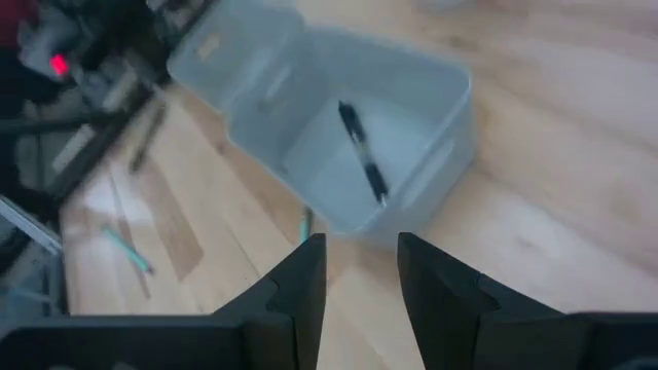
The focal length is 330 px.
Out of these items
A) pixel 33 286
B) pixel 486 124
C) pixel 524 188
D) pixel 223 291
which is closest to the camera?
pixel 524 188

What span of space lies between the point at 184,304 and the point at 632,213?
40.0 cm

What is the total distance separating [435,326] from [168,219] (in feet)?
1.451

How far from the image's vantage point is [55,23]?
0.805 m

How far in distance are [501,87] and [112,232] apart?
55.1 centimetres

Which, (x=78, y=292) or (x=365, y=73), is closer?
(x=365, y=73)

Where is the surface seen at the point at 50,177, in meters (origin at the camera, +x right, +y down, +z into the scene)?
(-0.565, -0.020, 0.669)

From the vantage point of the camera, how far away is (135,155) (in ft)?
1.872

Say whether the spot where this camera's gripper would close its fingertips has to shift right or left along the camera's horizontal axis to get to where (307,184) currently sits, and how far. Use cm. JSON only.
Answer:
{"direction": "left", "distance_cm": 3.3}

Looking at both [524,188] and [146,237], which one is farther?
[146,237]

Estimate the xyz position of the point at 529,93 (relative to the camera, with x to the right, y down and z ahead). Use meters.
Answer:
(0.162, -0.076, 0.267)

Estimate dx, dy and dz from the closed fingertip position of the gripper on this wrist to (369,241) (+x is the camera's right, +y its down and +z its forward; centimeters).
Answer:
(1.7, 1.8, 12.0)

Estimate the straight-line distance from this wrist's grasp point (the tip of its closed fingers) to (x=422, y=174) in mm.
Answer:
118

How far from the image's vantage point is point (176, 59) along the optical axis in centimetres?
44.6

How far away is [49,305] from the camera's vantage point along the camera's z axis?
20.08 inches

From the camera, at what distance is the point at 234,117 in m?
0.320

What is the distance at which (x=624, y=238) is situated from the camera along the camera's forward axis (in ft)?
0.659

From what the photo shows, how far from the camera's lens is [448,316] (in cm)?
7.1

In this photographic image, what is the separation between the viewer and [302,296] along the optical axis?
2.59 inches

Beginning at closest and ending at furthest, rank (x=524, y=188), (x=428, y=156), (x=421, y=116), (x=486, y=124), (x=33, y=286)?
1. (x=428, y=156)
2. (x=524, y=188)
3. (x=486, y=124)
4. (x=421, y=116)
5. (x=33, y=286)

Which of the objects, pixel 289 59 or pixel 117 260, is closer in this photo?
pixel 289 59

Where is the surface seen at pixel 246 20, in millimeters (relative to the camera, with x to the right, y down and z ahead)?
(-117, -235, 466)

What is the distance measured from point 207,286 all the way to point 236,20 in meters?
0.358

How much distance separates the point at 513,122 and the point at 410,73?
91 mm

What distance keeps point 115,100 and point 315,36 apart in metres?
0.590

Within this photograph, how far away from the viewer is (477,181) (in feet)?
0.855

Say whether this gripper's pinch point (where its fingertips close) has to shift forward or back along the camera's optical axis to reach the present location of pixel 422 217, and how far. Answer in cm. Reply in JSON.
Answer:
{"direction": "forward", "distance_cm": 14.2}
